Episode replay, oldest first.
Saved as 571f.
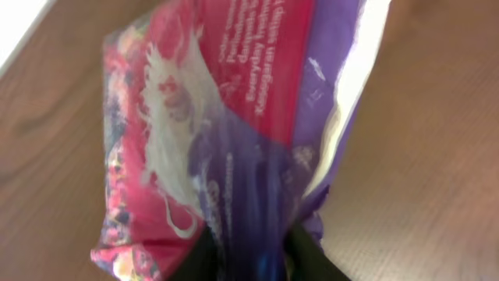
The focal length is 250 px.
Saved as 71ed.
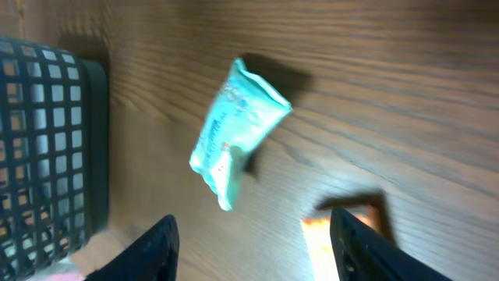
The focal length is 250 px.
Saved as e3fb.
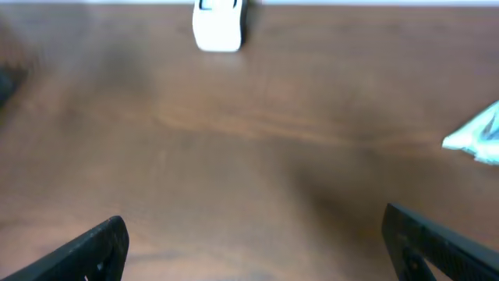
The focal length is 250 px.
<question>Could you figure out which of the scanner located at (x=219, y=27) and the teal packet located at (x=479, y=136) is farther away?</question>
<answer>the scanner</answer>
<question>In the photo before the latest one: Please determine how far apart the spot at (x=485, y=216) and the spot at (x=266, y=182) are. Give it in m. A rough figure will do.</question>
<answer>around 0.16 metres</answer>
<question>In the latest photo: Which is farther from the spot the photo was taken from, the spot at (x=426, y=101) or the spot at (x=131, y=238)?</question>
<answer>the spot at (x=426, y=101)</answer>
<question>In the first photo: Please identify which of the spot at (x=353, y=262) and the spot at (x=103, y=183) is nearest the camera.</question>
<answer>the spot at (x=353, y=262)</answer>
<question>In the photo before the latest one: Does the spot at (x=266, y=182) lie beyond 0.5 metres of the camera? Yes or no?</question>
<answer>no</answer>
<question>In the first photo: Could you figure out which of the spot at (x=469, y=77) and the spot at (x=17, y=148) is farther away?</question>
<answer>the spot at (x=17, y=148)</answer>
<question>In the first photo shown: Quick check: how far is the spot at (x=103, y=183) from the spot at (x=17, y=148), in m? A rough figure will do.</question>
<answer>around 0.12 metres</answer>
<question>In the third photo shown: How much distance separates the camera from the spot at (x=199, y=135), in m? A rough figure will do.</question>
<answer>around 0.39 metres</answer>
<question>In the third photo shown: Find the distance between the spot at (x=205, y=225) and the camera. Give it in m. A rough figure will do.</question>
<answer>around 0.32 metres</answer>
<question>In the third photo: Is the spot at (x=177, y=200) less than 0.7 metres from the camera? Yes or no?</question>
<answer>yes</answer>
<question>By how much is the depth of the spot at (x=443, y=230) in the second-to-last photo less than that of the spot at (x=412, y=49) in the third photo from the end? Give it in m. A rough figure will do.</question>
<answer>0.06 metres</answer>
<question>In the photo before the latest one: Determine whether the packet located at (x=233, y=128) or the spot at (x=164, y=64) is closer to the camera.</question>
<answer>the packet located at (x=233, y=128)</answer>
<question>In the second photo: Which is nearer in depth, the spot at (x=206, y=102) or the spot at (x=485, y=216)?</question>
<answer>the spot at (x=485, y=216)</answer>
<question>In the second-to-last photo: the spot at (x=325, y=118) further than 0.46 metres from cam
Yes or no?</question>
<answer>no</answer>
